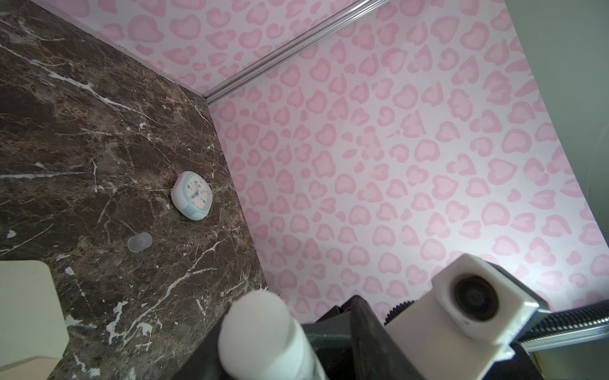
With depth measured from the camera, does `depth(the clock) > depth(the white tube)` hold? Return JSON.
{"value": "yes"}
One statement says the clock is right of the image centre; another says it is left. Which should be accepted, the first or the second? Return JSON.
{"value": "the second"}
